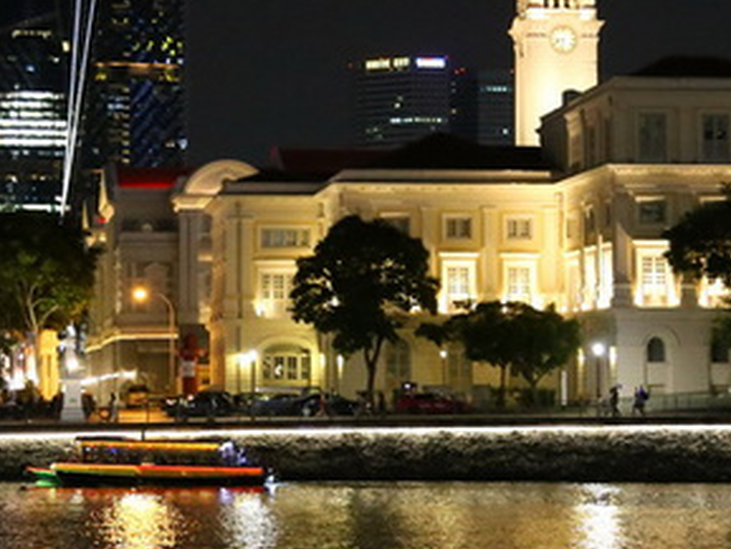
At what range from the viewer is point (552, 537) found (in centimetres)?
6851

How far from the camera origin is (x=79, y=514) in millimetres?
78897

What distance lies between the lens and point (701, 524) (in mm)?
73458

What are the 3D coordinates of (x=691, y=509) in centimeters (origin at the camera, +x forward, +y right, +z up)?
(8007, 1035, -745)

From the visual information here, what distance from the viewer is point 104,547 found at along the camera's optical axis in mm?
66743

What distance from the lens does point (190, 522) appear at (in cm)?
7590

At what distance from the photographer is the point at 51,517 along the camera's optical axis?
7761 centimetres

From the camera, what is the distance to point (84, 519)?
7672 cm

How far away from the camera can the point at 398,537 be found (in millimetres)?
68854

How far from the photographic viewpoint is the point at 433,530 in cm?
7140
